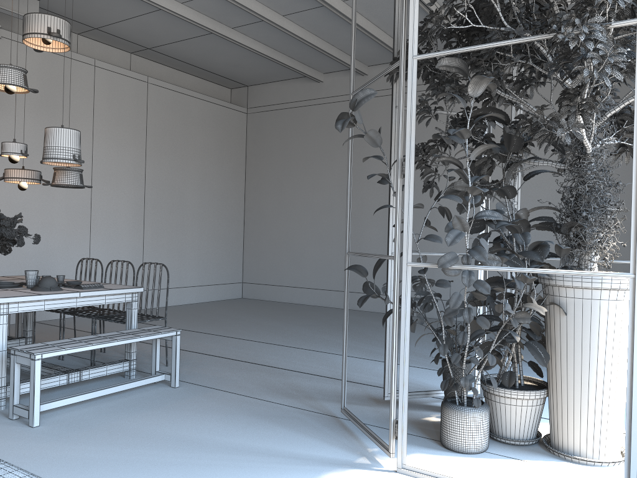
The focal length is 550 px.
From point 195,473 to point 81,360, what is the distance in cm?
299

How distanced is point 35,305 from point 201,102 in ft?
22.5

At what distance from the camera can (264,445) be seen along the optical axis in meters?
3.34

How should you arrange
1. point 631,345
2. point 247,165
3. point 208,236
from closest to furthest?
point 631,345 < point 208,236 < point 247,165

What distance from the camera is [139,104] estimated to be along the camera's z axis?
9.01m

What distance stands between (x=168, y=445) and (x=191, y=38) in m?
6.99

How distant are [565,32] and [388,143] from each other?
711cm

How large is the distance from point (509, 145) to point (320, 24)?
16.9 feet

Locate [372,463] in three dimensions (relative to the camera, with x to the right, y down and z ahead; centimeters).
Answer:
(31, 127, 311)

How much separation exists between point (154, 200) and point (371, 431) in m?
6.98

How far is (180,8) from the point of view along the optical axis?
23.9ft

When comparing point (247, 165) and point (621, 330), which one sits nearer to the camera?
point (621, 330)

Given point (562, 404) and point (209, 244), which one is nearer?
point (562, 404)

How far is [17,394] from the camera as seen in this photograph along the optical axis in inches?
145

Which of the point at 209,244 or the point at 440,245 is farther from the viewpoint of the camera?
the point at 209,244

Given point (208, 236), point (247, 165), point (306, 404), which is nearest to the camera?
point (306, 404)

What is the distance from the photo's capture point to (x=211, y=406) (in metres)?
4.06

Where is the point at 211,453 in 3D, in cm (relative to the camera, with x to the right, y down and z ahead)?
(-62, 124, 319)

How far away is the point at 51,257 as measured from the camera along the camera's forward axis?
7808 millimetres

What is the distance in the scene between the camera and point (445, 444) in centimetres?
336

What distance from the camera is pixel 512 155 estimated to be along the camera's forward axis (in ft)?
12.5

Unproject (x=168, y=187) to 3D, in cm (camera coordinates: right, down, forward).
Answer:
(-261, -89, 957)

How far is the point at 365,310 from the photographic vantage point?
973cm
